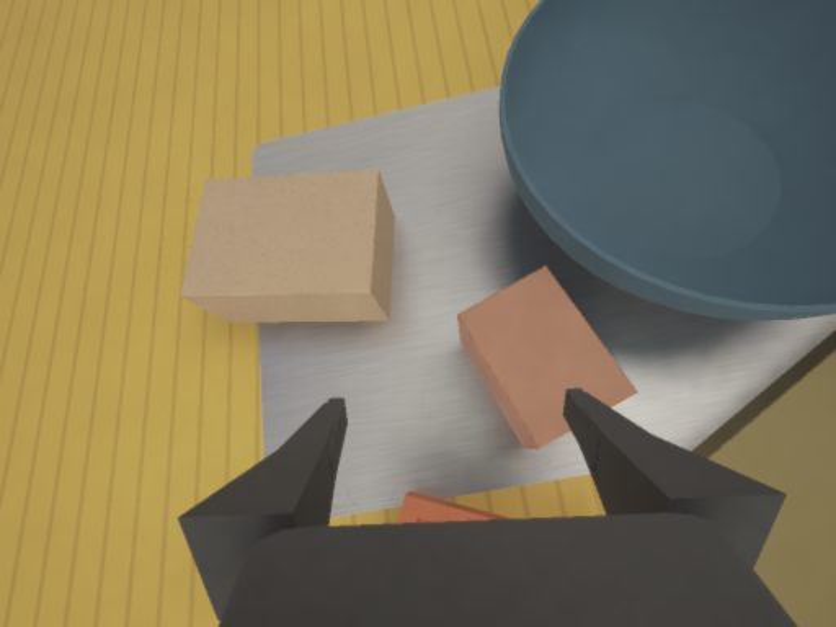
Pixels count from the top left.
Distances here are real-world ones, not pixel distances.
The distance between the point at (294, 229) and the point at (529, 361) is 14 cm.
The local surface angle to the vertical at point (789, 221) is 60°.
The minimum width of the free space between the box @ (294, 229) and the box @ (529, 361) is 4 cm.
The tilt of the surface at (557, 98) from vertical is 50°.
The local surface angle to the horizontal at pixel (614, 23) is 54°.
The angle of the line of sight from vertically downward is 19°.
